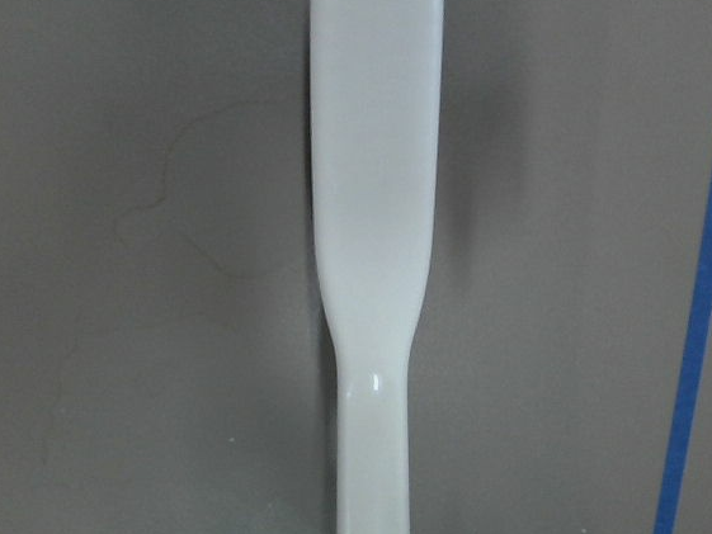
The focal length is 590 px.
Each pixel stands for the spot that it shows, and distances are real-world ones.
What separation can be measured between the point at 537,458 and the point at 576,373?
4.5cm

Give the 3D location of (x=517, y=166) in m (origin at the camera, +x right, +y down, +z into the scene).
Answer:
(0.066, -0.041, 0.238)

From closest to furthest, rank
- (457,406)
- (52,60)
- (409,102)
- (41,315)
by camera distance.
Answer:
(409,102) < (52,60) < (41,315) < (457,406)

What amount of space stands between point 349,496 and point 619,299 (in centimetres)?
14.6

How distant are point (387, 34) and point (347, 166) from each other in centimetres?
4.1

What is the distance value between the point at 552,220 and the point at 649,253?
0.046 meters

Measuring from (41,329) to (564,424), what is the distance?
230mm

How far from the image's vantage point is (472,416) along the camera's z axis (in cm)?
26.5

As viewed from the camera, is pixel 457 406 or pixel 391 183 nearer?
pixel 391 183

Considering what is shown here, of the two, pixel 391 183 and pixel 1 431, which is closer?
pixel 391 183

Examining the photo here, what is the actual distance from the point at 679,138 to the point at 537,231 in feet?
0.227

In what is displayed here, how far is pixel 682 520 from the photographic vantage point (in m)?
0.288

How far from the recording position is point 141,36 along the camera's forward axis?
0.215m

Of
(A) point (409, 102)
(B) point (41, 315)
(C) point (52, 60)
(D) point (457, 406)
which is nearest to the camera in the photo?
(A) point (409, 102)

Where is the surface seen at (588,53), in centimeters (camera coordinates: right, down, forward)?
(9.2, -8.4, 22.9)

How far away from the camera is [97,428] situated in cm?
25.3

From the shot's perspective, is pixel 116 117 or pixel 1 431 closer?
pixel 116 117

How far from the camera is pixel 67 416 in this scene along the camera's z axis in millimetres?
251

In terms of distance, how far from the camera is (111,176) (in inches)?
8.95

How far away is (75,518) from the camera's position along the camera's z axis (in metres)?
0.263

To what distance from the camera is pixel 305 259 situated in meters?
0.241

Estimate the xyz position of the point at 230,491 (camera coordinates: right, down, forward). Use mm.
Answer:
(-56, 100, 265)

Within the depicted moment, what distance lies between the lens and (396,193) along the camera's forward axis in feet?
0.602
